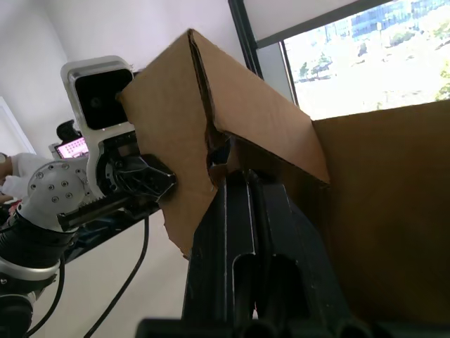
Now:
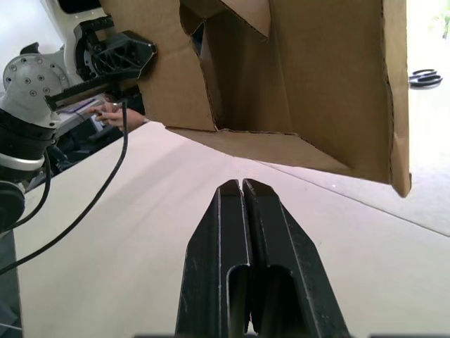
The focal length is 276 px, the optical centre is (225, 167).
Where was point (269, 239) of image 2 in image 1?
on the gripper
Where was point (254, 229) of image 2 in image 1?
on the gripper
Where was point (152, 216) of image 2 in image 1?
hidden
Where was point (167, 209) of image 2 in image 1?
hidden
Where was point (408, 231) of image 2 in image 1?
out of view
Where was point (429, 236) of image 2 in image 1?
out of view
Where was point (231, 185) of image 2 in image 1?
on the gripper
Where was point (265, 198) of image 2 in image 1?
on the gripper
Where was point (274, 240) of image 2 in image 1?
on the gripper
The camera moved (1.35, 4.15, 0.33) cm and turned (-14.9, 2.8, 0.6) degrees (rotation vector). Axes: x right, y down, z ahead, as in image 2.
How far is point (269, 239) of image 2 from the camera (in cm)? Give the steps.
Same point in image 1: it moves with the camera, so can't triangulate
Estimated depth ~ 6.5 cm
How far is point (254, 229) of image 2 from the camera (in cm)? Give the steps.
Same point in image 1: it moves with the camera, so can't triangulate
Estimated depth ~ 7.0 cm
